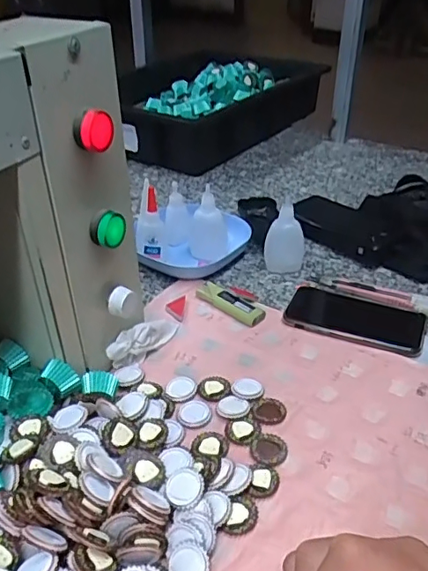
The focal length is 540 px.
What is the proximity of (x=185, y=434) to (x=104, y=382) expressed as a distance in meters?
0.082

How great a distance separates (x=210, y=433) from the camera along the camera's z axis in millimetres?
435

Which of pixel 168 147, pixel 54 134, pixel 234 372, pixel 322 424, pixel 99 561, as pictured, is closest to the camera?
pixel 99 561

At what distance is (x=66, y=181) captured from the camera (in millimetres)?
392

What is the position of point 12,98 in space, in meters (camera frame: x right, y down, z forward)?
(-0.122, -0.114, 0.336)

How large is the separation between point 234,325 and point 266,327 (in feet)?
0.108

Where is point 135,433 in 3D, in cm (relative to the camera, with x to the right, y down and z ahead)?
(-6.2, 11.6, 42.2)

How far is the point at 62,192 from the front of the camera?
39.2cm

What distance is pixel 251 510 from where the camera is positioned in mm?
375

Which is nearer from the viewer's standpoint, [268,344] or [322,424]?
[322,424]

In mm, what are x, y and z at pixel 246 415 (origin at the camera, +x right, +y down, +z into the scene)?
(27, 109, 450)

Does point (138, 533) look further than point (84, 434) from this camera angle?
No

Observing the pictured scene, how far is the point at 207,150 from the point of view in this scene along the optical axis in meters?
0.915

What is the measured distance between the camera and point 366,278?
2.086ft

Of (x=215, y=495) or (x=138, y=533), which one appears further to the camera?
(x=215, y=495)

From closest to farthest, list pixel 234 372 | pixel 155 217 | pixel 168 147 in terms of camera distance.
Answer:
pixel 234 372 < pixel 155 217 < pixel 168 147

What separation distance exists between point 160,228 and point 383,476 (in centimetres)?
37.2

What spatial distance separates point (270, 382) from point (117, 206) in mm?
204

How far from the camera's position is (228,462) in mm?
401

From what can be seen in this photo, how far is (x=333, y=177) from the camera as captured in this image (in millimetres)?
897

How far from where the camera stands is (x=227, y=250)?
66.8 cm

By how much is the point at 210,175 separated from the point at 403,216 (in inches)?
12.84

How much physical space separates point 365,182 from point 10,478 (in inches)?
27.73
